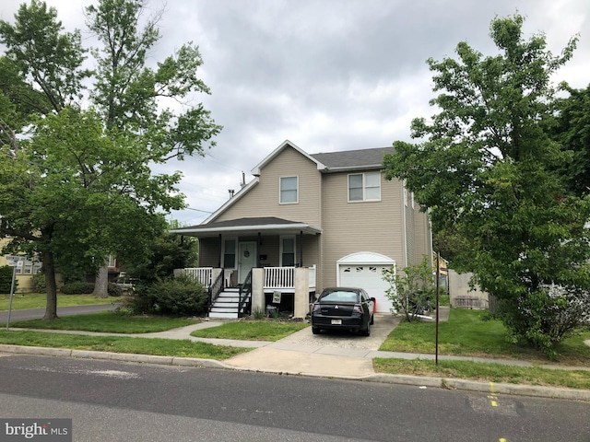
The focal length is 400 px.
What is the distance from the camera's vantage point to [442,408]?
586 centimetres

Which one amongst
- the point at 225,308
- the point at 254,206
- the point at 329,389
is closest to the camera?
the point at 329,389

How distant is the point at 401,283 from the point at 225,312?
7.24 metres

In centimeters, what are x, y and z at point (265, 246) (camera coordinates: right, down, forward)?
(-150, 127, 1989)

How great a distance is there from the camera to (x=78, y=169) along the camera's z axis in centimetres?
1468

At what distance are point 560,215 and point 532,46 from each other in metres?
5.40

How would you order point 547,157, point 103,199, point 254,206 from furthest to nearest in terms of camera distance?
point 254,206 → point 103,199 → point 547,157

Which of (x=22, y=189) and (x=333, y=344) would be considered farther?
(x=22, y=189)

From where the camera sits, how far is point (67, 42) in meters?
26.9

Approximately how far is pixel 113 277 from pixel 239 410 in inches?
1834

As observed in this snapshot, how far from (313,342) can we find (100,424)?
702 cm

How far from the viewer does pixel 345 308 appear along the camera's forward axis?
11805 millimetres

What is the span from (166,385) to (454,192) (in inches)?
343

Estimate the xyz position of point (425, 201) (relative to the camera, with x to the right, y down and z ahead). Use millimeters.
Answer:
(3768, -573, 11477)

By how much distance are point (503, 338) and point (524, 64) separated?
774 cm

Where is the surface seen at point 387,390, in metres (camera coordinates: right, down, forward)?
(1.58, 2.91, 6.80)

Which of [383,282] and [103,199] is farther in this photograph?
[383,282]

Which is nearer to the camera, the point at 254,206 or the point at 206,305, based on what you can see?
the point at 206,305

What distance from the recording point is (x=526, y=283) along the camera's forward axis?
949 centimetres

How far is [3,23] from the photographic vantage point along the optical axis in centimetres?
2564

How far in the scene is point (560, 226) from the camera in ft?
29.0

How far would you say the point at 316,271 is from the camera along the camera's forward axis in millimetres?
19062

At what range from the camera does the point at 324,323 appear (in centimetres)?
1194
